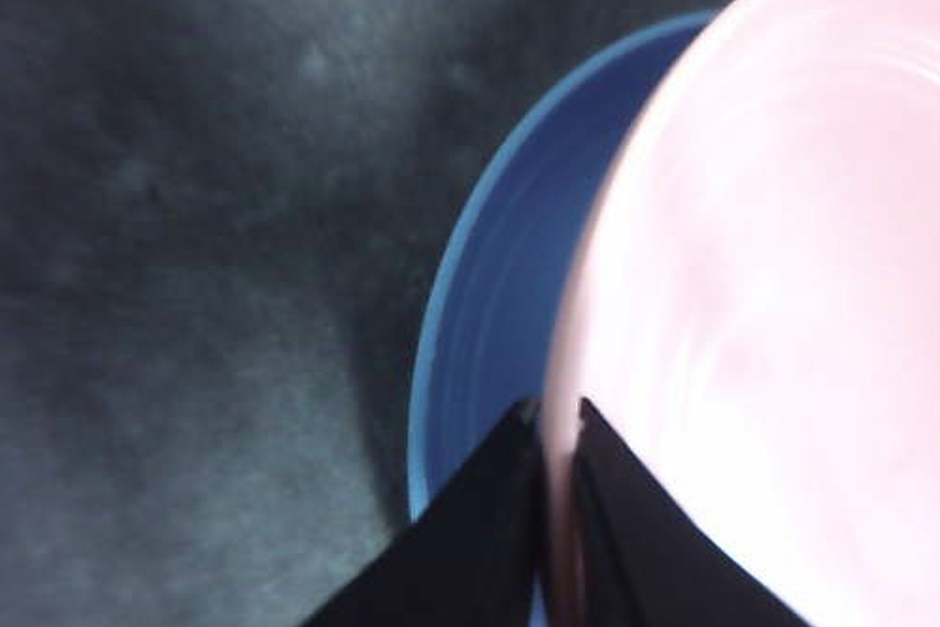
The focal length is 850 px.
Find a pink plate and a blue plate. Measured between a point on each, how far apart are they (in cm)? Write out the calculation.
Pink plate: at (852, 305), depth: about 16.4 cm
Blue plate: at (495, 295), depth: about 17.8 cm
Offset across the image: about 6.9 cm
Depth offset = 17.8 - 16.4 = 1.4 cm
Straight-line distance = sqrt(offset across the image^2 + depth offset^2) = sqrt(6.9^2 + 1.4^2) = 7.0 cm
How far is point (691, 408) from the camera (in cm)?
13.7
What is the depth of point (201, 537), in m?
0.163
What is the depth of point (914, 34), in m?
0.185
